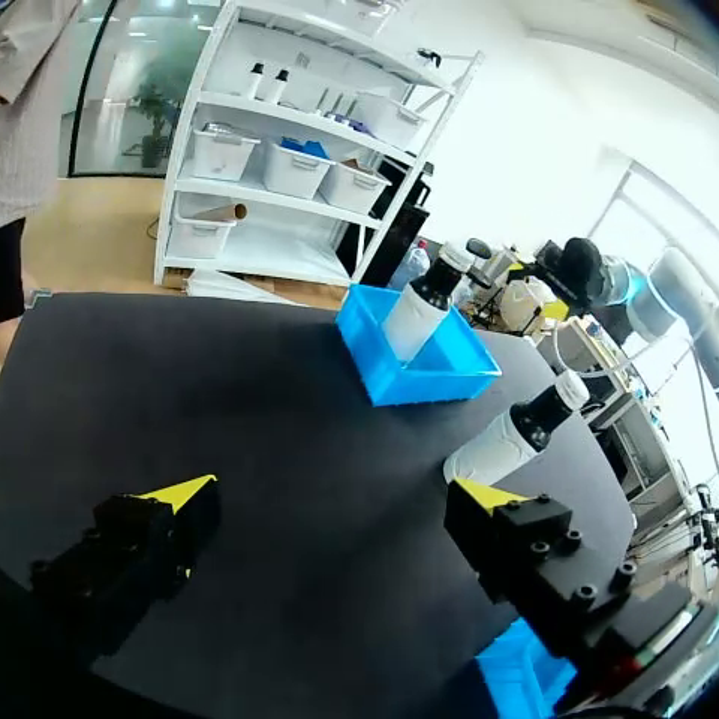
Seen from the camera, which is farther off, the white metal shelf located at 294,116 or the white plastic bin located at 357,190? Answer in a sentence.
Comparing how far the white metal shelf located at 294,116 and the white plastic bin located at 357,190 are from the camera, the farther is the white plastic bin.
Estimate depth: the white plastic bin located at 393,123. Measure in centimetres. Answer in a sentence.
Judging by eye, the white plastic bin located at 393,123 is 114.6 cm from the camera.
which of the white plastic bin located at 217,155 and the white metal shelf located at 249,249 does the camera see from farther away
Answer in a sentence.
Seen from the camera, of the white plastic bin located at 217,155 and the white metal shelf located at 249,249 the further one is the white metal shelf.
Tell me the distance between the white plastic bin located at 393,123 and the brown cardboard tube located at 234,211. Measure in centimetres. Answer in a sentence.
The actual distance between the white plastic bin located at 393,123 and the brown cardboard tube located at 234,211 is close to 87.5 cm.
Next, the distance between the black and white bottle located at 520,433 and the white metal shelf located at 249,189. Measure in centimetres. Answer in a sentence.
The straight-line distance between the black and white bottle located at 520,433 and the white metal shelf located at 249,189 is 137.6 cm.
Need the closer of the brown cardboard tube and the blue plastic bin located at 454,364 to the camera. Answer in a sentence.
Of the brown cardboard tube and the blue plastic bin located at 454,364, the one in front from the camera's view is the blue plastic bin.
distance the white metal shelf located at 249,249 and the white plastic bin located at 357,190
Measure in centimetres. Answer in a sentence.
The actual distance between the white metal shelf located at 249,249 and the white plastic bin located at 357,190 is close to 67.3 cm.
